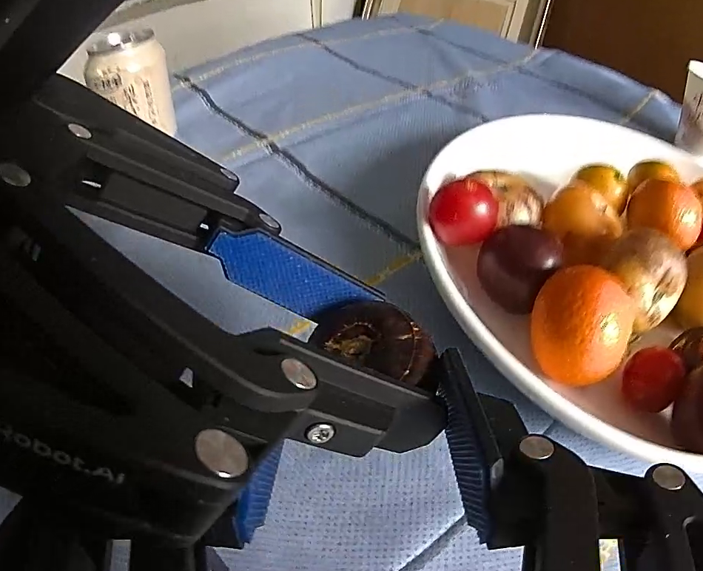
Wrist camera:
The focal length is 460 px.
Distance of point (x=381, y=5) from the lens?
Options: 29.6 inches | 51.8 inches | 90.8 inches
51.8 inches

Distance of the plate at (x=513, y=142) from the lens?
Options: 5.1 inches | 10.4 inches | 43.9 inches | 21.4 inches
10.4 inches

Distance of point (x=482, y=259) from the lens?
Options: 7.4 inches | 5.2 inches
7.4 inches

